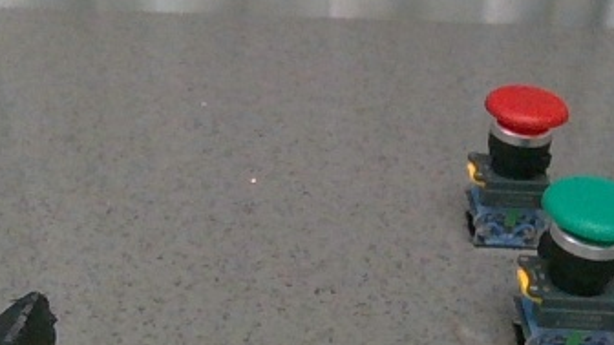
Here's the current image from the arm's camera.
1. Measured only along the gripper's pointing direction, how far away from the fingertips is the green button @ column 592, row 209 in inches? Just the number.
6
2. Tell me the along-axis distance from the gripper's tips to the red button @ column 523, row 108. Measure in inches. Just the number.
9
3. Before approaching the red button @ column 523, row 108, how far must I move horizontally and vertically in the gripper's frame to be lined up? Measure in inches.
4 to the right, then 3 down
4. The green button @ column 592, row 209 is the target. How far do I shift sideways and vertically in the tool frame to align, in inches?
4 to the right, then 3 down
